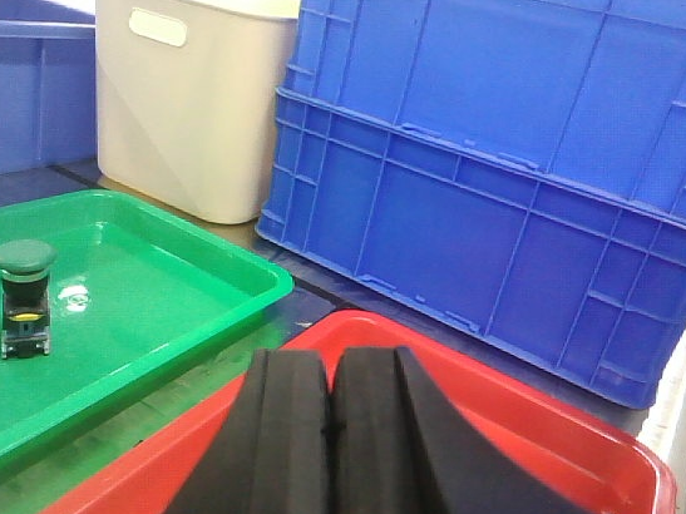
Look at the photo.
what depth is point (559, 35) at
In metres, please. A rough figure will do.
Maybe 0.47 metres.

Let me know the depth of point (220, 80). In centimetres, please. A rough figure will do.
Roughly 61 centimetres.

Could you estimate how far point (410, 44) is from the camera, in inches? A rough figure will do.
It's 21 inches away.

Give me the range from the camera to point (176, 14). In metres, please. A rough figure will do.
I'd say 0.61 metres.

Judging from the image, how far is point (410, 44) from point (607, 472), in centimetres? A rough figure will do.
About 36 centimetres apart.

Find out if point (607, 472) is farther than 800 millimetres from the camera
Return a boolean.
false

